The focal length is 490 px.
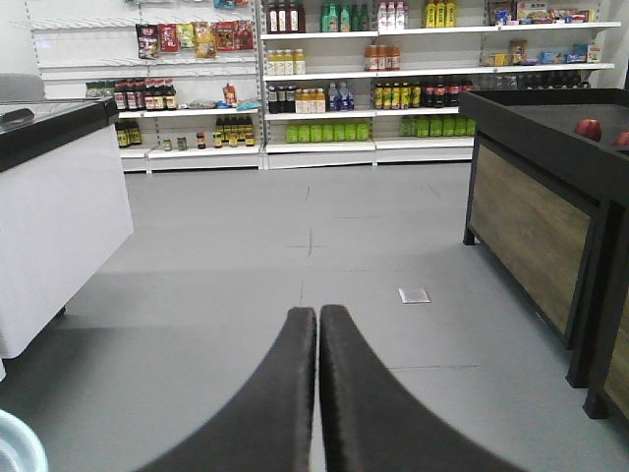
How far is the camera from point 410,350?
168.9cm

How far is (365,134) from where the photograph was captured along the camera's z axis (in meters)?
4.102

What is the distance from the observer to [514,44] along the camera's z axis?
395.8 centimetres

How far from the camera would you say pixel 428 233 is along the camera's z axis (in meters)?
2.643

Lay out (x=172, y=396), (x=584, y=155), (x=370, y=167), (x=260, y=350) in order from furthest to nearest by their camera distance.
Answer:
(x=370, y=167)
(x=260, y=350)
(x=172, y=396)
(x=584, y=155)

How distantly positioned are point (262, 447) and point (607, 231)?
1422mm

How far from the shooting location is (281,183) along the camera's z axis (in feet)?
11.910

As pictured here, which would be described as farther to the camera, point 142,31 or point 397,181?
point 142,31

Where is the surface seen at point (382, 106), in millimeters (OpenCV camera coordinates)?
(584, -937, 4004)

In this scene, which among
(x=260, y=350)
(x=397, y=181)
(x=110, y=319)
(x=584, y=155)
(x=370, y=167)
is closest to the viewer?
(x=584, y=155)

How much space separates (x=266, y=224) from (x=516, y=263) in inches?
56.88

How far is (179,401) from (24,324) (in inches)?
20.08

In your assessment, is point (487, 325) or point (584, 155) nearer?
point (584, 155)

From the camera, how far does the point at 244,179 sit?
3.749 metres

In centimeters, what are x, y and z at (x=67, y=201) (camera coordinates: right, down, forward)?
(-70.9, -5.6, 142.4)

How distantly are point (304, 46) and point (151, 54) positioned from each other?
1.245 meters

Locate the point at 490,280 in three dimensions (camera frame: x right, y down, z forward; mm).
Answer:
(779, 263, 2121)

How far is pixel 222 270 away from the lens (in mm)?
2305

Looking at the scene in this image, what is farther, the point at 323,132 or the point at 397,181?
the point at 323,132

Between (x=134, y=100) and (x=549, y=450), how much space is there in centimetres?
373.5

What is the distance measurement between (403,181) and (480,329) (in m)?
1.914

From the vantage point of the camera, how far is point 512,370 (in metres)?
1.575

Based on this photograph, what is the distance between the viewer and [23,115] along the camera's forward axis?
139.4 centimetres
